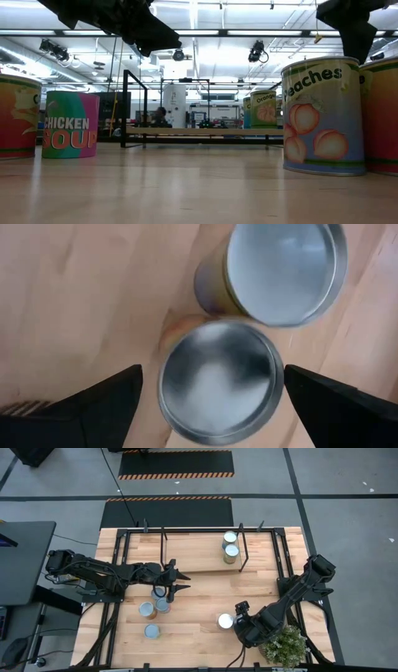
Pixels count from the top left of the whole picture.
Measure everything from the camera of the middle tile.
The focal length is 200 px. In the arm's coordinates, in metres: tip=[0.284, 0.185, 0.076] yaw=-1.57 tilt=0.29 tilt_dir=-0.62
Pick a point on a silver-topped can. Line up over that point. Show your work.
Silver-topped can: pixel (217, 382)
Spot straight below the gripper: (217, 371)
Error right in the picture ≈ 0.000 m
Error up in the picture ≈ -0.005 m
Picture right, in the arm's axes = (cos(yaw), sin(yaw)) = (cos(-1.57), sin(-1.57)) = (0.001, -1.000)
Picture up, in the arm's axes = (-sin(yaw), cos(yaw)) = (1.000, 0.001)
Move = error right · picture right + error up · picture up = 0.000 · (0.001, -1.000) + (-0.005) · (1.000, 0.001) = (-0.005, 0.000) m
Target = tip + move = (0.284, 0.185) + (-0.005, 0.000) = (0.279, 0.185) m
Distance to move = √((-0.005)² + 0.000²) = 0.005 m
Lined up to begin with (within 0.02 m)? 0.005 < 0.02, so yes
